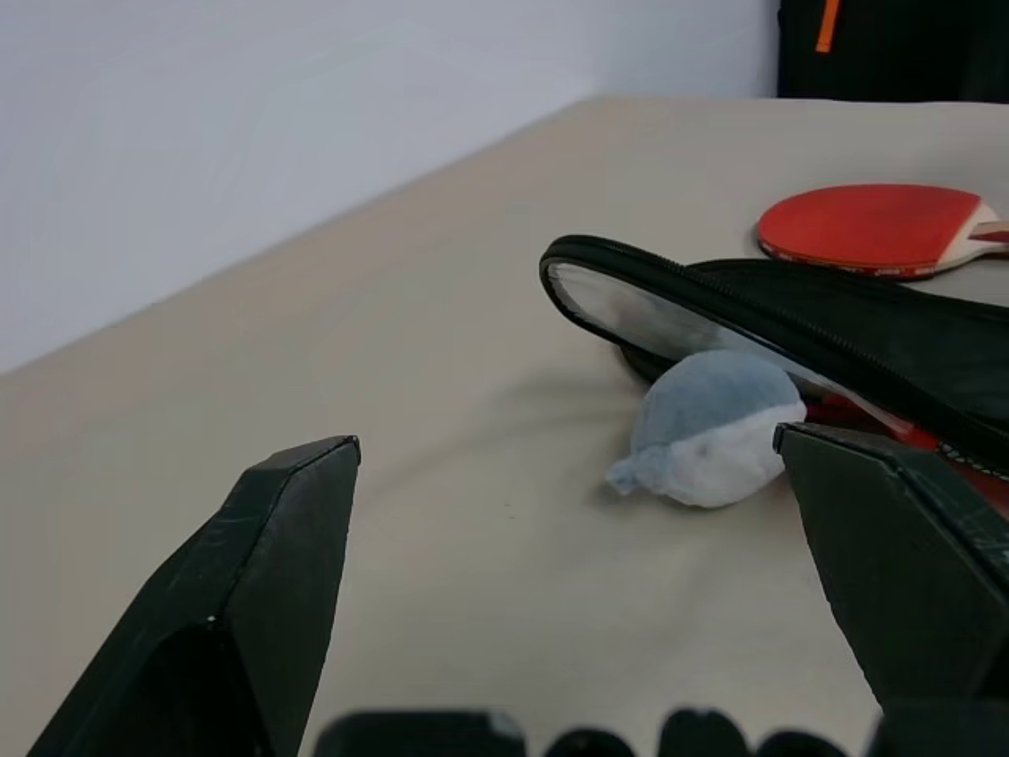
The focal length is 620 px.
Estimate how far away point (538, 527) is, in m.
0.264
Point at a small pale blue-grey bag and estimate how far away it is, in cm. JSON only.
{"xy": [710, 450], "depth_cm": 21.3}
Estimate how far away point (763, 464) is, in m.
0.216
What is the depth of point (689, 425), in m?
0.217
